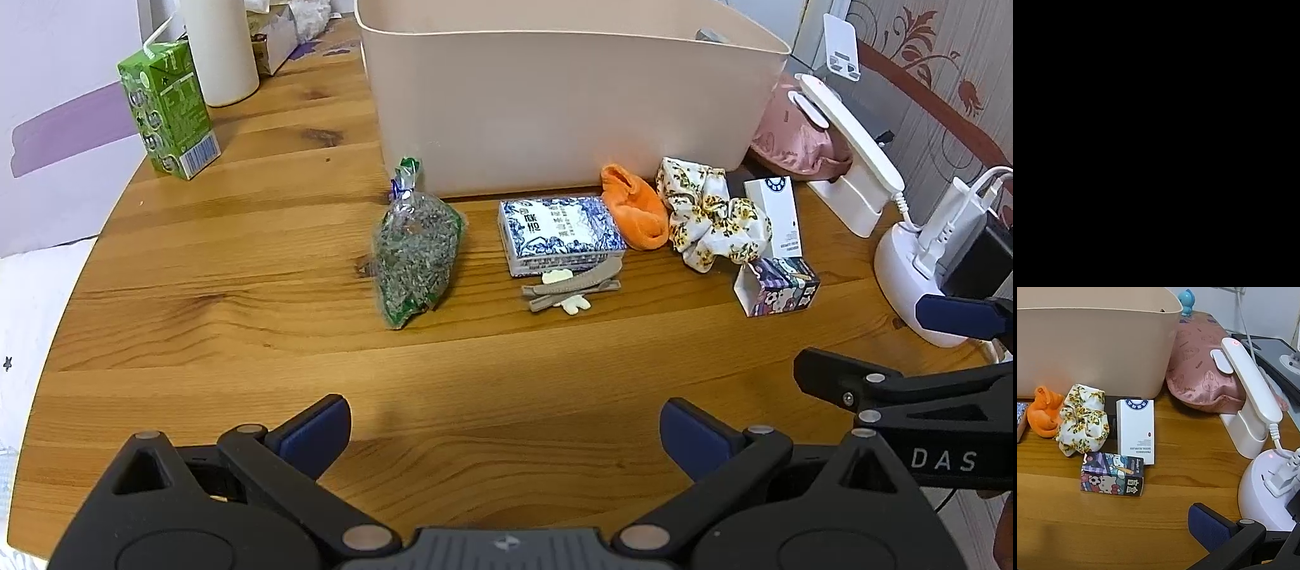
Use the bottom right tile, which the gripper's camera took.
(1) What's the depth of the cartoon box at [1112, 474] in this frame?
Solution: It's about 0.213 metres away.
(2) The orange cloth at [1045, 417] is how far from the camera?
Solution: Roughly 0.253 metres from the viewpoint.
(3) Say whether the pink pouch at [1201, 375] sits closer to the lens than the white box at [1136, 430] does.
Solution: No
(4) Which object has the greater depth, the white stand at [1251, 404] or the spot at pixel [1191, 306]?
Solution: The spot at pixel [1191, 306] is deeper.
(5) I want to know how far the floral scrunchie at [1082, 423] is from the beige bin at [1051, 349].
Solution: approx 0.087 metres
